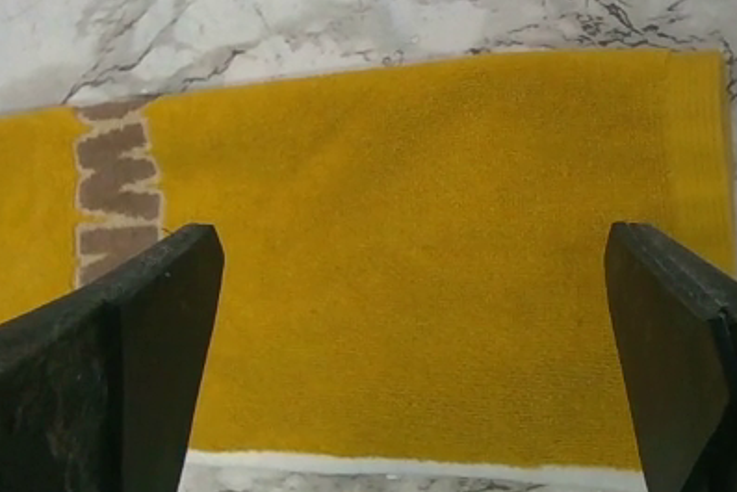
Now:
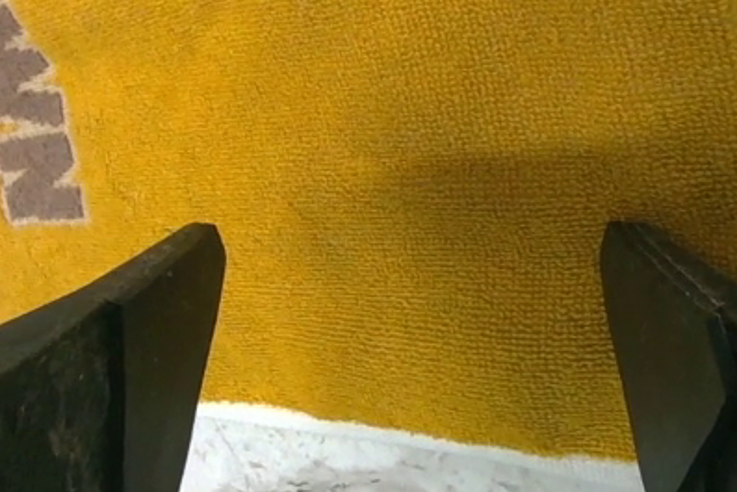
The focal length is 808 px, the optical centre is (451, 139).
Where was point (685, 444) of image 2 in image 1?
on the gripper
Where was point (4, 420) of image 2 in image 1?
on the gripper
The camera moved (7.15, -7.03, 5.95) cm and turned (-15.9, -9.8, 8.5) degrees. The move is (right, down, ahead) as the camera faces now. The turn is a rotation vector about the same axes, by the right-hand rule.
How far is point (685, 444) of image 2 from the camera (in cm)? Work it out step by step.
Match in image 1: it moves with the camera, so can't triangulate
Depth by eye ~ 10.2 cm
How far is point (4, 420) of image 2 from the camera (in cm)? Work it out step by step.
Match in image 1: it moves with the camera, so can't triangulate
Depth by eye ~ 7.5 cm
